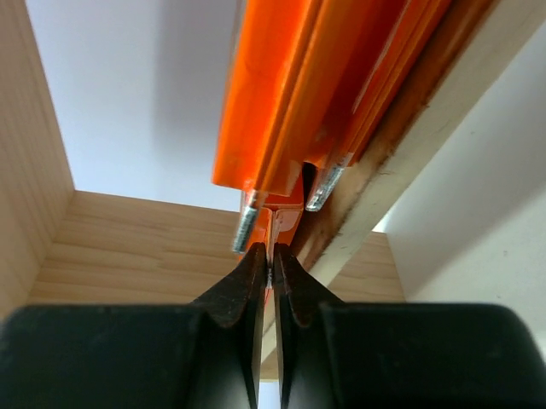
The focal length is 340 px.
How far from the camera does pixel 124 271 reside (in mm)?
353

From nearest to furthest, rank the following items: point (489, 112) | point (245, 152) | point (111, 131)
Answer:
point (245, 152)
point (489, 112)
point (111, 131)

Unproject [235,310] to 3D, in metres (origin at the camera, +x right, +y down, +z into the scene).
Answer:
(-0.008, 0.024, 0.075)

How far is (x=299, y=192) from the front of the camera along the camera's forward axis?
0.382 feet

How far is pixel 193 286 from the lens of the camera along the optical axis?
361 mm

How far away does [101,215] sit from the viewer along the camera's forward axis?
38.9 centimetres

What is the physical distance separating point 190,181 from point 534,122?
0.412m

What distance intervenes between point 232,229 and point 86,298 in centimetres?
17.4

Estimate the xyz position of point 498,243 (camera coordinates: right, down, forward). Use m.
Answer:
(0.207, 0.036, 0.303)

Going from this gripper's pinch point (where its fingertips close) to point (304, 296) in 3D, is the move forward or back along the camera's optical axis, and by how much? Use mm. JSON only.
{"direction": "back", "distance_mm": 64}

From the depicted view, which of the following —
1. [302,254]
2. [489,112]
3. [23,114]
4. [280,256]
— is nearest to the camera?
[280,256]

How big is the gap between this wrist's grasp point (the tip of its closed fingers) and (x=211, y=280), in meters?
0.240

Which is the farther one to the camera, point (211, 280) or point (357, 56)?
point (211, 280)

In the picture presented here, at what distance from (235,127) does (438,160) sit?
1.229 feet

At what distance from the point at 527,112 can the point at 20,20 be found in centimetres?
41.3

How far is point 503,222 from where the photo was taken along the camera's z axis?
301 millimetres

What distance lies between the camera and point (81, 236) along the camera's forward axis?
36.5 cm

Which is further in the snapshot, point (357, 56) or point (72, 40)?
point (72, 40)

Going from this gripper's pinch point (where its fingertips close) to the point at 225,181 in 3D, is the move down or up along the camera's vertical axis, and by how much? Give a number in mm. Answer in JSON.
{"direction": "up", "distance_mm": 25}

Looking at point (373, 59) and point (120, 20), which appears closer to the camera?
point (373, 59)

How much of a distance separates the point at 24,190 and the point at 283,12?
0.987 feet

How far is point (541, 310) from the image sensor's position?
10.16 inches

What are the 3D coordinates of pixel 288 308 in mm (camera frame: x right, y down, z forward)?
(4, 24, 78)

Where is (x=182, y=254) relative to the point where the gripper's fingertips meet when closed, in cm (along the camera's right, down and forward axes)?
(-9.9, 3.9, 23.4)

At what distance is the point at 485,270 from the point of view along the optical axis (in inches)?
12.31

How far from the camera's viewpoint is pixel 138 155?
1.538 feet
